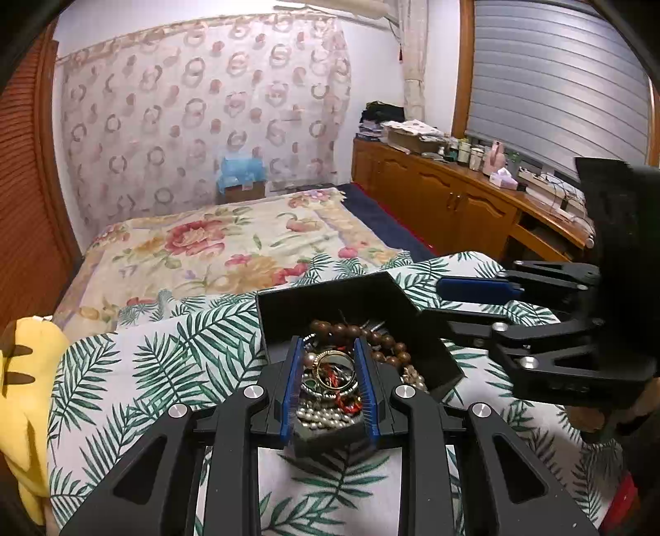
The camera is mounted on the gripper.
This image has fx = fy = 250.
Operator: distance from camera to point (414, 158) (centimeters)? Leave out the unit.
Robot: 147.1
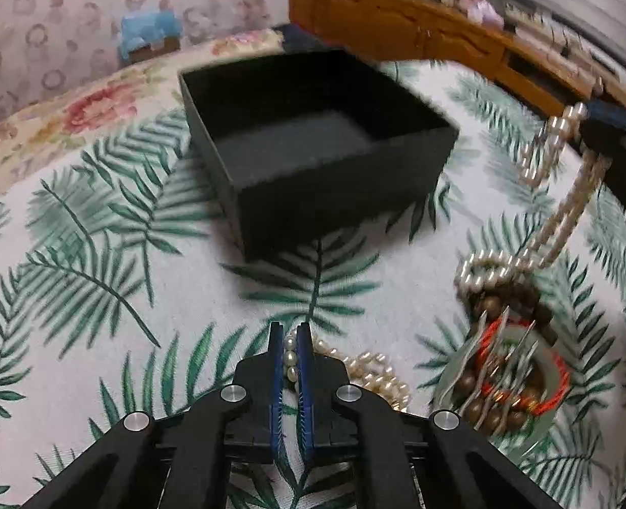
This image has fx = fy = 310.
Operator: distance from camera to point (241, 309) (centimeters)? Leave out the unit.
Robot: 14.5
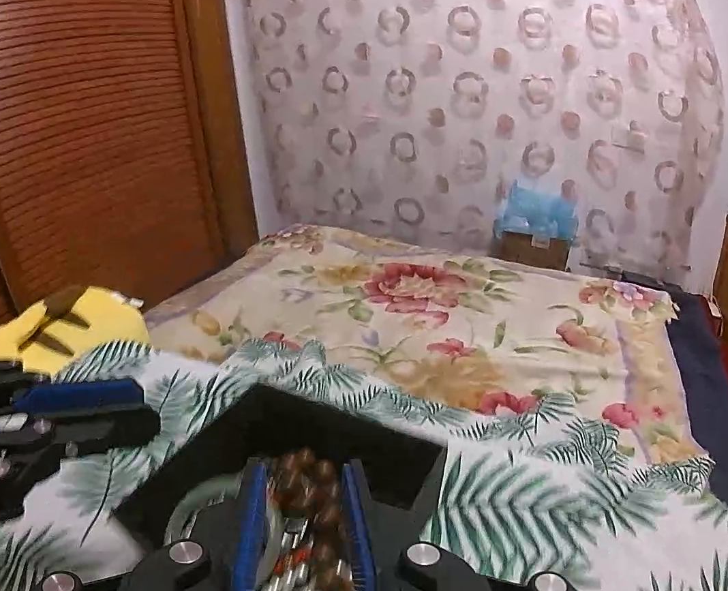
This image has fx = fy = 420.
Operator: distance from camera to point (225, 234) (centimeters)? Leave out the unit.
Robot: 139.7
